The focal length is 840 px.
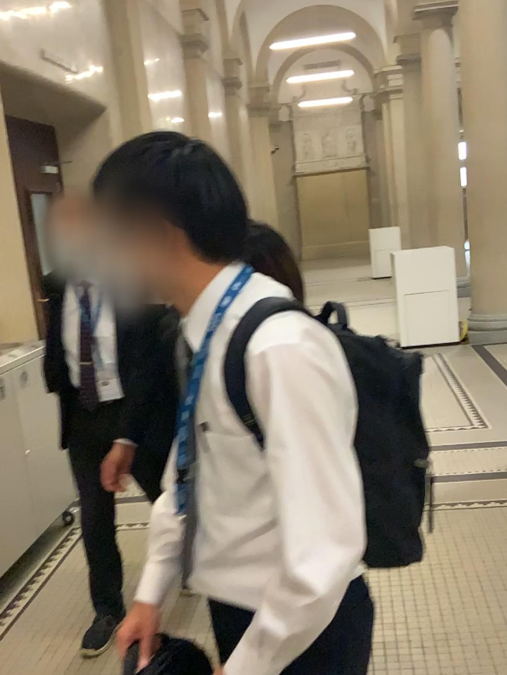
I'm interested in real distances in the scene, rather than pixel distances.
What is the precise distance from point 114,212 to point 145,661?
80 cm

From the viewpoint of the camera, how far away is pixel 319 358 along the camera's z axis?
1.21 m

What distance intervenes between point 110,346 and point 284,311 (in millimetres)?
1933

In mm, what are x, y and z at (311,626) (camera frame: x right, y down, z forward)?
(85, 423, 1219)

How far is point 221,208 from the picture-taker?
1311 mm

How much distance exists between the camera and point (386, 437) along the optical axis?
4.48ft

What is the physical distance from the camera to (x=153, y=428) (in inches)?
125

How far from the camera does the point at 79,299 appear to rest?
10.3 ft

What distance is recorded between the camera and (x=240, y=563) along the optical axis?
138 centimetres

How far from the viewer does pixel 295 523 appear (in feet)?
3.86

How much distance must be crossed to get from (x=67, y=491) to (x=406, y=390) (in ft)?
10.9

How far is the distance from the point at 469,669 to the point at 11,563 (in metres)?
2.19

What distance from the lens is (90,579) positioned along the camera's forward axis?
10.9 feet

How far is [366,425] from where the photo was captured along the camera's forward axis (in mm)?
1364

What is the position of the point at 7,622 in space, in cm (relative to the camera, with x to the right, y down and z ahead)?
(-101, 117, 343)

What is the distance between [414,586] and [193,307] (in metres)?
2.36

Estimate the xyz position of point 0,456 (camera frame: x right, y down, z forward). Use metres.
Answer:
(-1.12, 0.53, 3.73)
